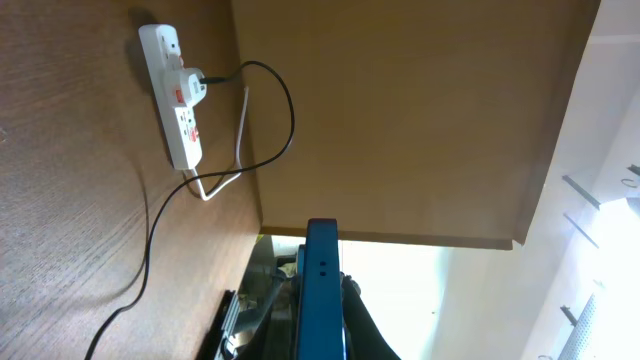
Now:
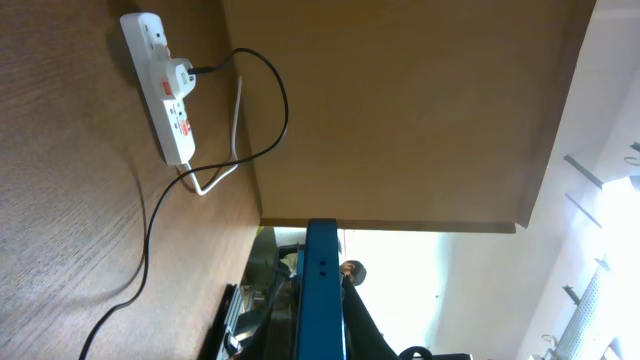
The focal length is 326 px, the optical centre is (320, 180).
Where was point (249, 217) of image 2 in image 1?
[249, 224]
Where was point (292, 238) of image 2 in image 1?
[289, 249]
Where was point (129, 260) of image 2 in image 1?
[134, 260]
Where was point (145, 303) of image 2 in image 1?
[147, 304]
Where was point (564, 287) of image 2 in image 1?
[561, 307]
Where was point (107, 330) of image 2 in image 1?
[110, 328]
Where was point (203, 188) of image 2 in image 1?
[207, 194]
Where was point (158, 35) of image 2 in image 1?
[173, 46]
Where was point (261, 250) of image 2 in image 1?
[259, 259]
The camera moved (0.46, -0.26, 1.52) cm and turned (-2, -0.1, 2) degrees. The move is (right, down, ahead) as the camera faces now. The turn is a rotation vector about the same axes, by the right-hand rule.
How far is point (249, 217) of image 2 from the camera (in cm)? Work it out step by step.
In image 1: (249, 224)
Lens distortion: small
Corrected for the turn = (249, 224) rotated by (2, 0.1, -2) degrees = (251, 215)
Shift in x = 251 - 249 = 2 px, too small to triangulate
Depth by eye ≈ 90.5 cm
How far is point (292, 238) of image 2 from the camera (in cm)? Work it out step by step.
In image 1: (289, 249)
Lens distortion: small
Corrected for the turn = (289, 249) rotated by (2, 0.1, -2) degrees = (292, 238)
Shift in x = 292 - 292 = 0 px, too small to triangulate
Depth by eye ≈ 316.6 cm
